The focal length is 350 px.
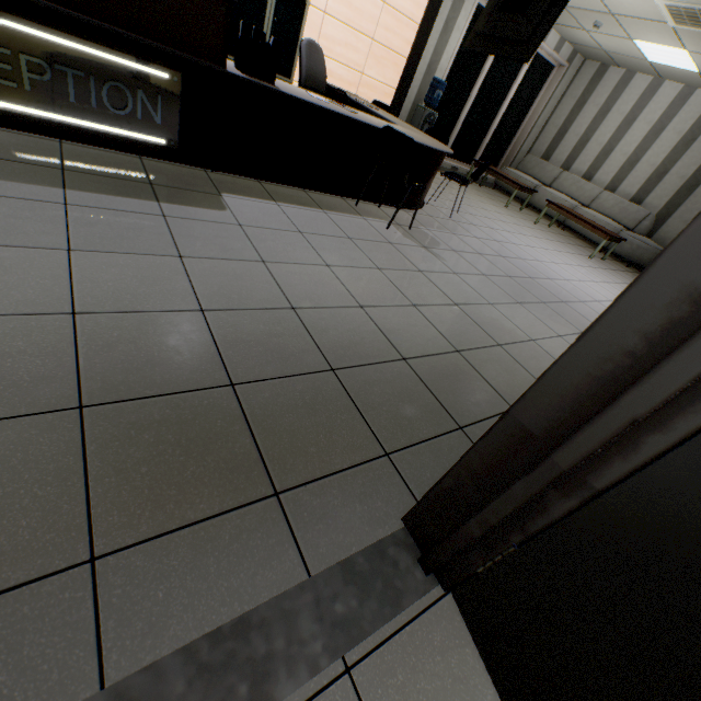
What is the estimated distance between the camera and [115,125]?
264 cm

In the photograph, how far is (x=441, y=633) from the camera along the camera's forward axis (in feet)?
3.42

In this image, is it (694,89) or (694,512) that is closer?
(694,512)

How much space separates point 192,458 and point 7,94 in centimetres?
287

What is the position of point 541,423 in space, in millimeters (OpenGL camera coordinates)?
(454, -173, -833)

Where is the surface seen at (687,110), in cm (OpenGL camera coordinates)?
(706, 504, -735)

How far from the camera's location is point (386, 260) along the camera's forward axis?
10.1ft

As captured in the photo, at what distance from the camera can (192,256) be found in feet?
6.73

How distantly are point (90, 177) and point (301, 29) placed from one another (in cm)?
468

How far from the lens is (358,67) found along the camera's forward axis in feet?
20.9

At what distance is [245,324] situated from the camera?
1.77 m

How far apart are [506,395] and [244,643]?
5.96 ft

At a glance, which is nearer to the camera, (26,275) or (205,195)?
(26,275)

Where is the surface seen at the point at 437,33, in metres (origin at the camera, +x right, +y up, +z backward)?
(1.65, 6.00, -6.63)

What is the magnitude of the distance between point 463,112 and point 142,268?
29.7 ft

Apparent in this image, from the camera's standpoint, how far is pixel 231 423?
51.9 inches

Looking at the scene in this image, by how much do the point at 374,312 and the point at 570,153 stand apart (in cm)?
1008

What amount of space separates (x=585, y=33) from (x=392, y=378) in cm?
959

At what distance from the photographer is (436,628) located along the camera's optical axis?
1.05 meters

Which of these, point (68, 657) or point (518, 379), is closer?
point (68, 657)

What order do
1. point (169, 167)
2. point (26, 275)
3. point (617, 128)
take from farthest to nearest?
point (617, 128) > point (169, 167) > point (26, 275)

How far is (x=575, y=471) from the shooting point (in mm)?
782

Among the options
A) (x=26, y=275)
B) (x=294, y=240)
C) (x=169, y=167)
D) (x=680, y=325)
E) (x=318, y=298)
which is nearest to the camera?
(x=680, y=325)
